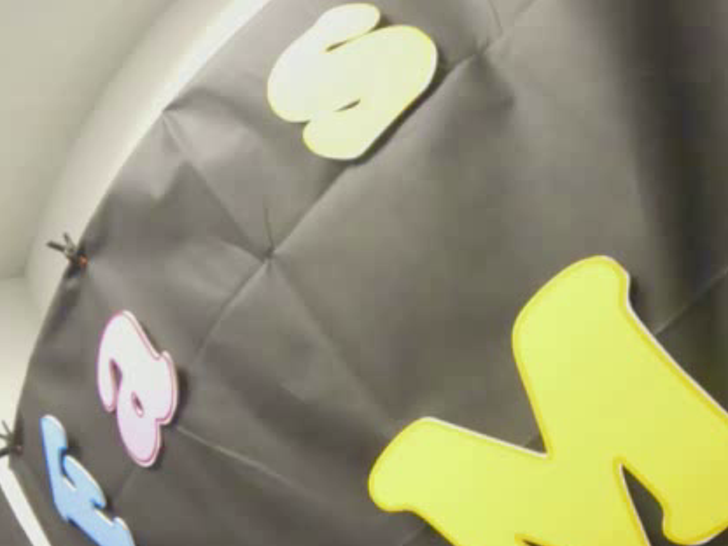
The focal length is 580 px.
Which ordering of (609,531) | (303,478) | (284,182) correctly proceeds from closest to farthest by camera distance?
(609,531), (303,478), (284,182)

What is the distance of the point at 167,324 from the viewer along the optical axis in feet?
2.589

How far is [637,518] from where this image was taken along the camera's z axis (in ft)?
1.316

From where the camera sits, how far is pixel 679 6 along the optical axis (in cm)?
47.1

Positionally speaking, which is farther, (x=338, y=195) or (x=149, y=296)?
(x=149, y=296)

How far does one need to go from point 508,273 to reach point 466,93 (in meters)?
0.242

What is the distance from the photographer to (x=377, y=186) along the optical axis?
0.622 meters

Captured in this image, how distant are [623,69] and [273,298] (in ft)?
1.549

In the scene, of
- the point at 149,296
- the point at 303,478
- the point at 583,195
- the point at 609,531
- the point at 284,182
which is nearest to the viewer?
the point at 609,531

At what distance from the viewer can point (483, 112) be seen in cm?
57.0

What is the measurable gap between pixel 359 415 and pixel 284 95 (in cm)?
49.2

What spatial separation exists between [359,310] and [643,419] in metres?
0.318

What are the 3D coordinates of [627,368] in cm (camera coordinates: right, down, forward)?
(22.1, 8.8, 42.7)

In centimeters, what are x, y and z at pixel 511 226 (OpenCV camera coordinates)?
(13.7, -5.1, 52.2)

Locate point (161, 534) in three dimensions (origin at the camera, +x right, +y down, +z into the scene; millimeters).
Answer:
(-362, 412, 770)

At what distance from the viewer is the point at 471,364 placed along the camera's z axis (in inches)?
20.38

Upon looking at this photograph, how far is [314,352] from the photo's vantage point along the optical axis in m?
0.628

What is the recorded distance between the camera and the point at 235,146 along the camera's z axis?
78.0 cm

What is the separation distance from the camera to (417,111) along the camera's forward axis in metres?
0.618

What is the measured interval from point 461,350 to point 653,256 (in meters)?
0.206

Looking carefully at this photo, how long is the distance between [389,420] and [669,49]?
0.513 metres

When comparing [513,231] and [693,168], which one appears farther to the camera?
[513,231]
